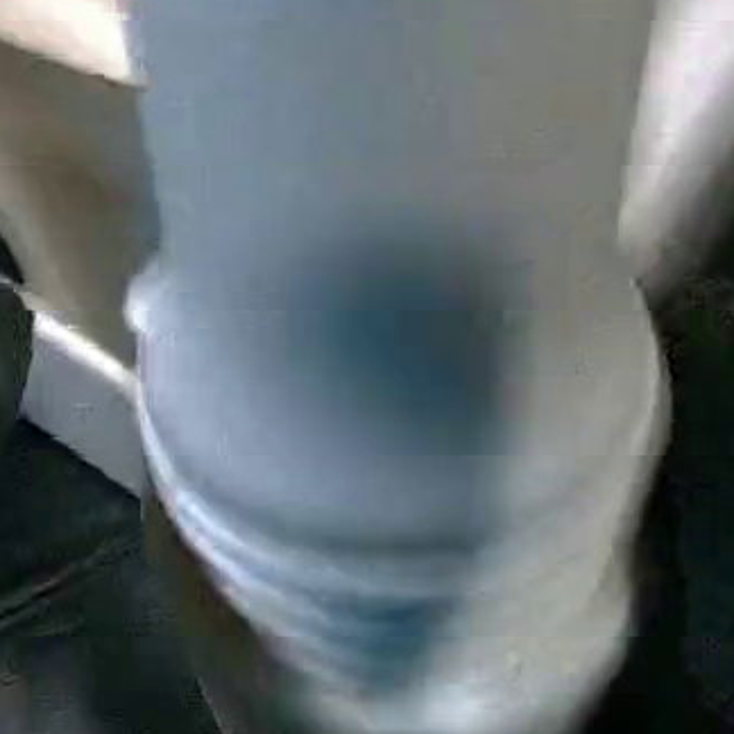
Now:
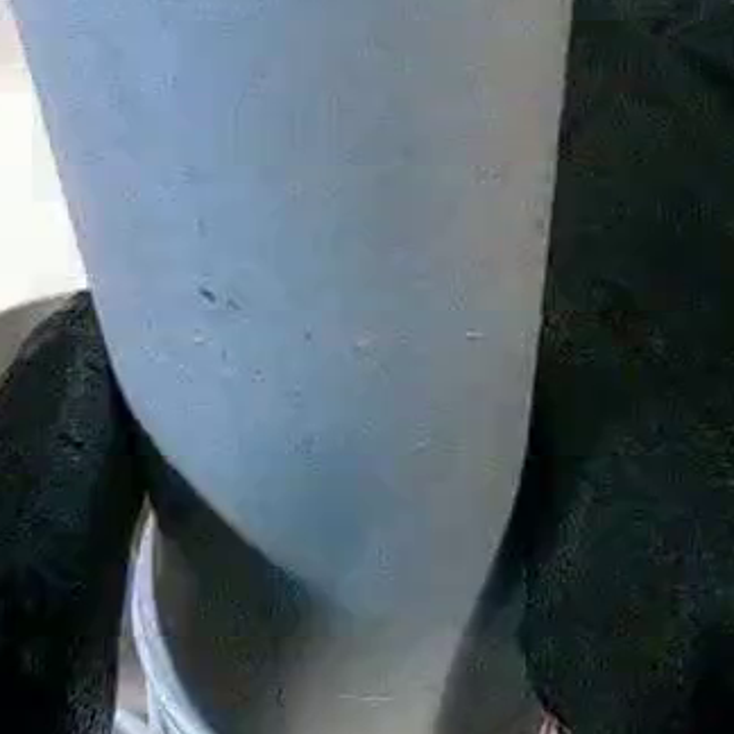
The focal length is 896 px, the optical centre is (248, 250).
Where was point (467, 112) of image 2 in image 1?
moved
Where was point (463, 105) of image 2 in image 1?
moved
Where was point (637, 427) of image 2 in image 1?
on the gripper
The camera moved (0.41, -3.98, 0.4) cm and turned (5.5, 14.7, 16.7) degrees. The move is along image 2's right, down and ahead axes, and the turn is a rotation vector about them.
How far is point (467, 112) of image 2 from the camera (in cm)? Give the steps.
In image 1: it moved, so can't triangulate
Depth by eye ≈ 5.4 cm
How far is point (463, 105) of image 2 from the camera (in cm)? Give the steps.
In image 1: it moved, so can't triangulate
Depth by eye ≈ 5.3 cm
